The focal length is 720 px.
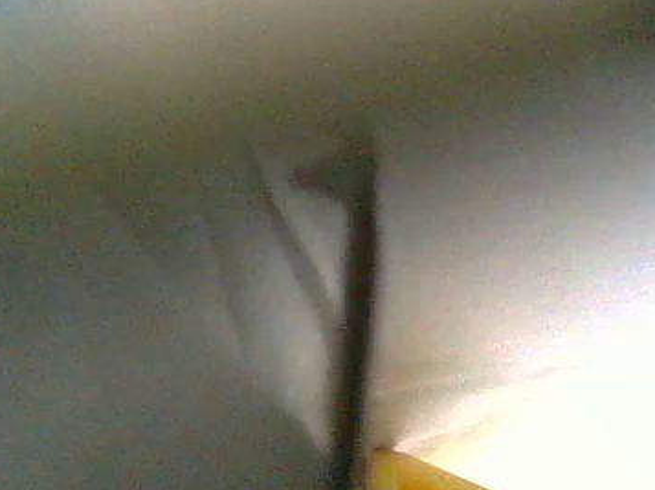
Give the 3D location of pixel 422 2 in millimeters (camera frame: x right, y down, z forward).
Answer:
(16, -41, 120)

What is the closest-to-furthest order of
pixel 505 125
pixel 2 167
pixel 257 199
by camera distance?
1. pixel 2 167
2. pixel 257 199
3. pixel 505 125

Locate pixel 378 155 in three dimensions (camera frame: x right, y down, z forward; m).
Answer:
(0.009, -0.015, 0.119)

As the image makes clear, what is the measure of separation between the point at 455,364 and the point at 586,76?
6.4 centimetres

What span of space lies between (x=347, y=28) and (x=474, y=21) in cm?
2.7

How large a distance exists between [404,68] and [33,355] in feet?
0.24

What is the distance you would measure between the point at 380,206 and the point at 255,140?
24mm

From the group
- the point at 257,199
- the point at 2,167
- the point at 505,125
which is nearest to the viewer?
the point at 2,167

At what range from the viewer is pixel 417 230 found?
0.12 m

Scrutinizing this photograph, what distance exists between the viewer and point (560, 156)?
0.446 feet

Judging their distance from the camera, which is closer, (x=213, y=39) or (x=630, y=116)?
(x=213, y=39)

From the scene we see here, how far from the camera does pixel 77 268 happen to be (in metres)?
0.09

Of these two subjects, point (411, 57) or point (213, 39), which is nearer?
point (213, 39)

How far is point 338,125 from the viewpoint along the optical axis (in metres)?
0.12

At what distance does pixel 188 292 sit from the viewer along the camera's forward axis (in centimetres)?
10.2

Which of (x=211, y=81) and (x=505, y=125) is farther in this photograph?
(x=505, y=125)

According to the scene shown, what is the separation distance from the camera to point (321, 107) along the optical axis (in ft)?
0.37

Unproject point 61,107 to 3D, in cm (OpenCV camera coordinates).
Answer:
(-3.3, -1.7, 8.9)

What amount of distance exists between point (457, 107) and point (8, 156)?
2.94 inches

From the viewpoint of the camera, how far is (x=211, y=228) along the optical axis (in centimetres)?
10.4

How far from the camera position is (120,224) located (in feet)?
0.32

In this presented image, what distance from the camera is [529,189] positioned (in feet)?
0.43
